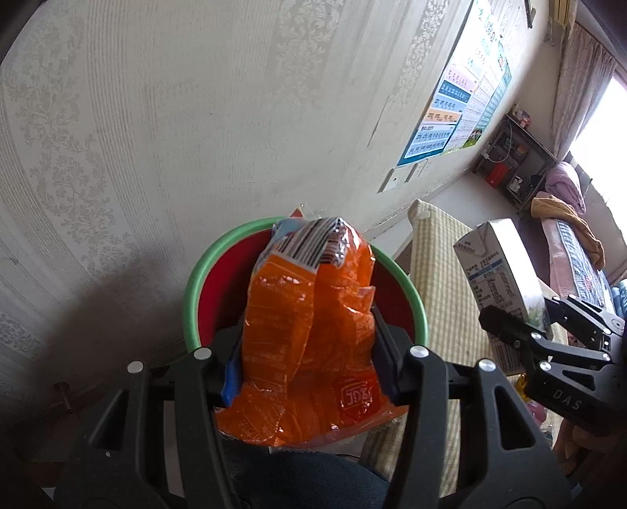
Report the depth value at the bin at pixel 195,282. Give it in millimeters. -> Approx. 199 millimeters.
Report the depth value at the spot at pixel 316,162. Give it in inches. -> Approx. 15.1 inches.
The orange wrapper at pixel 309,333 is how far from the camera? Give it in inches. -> Approx. 3.5 inches.
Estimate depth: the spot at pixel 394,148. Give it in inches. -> Approx. 21.1 inches.
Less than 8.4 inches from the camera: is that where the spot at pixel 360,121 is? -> No.
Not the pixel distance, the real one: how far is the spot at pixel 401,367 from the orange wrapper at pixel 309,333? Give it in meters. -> Approx. 0.038 meters.
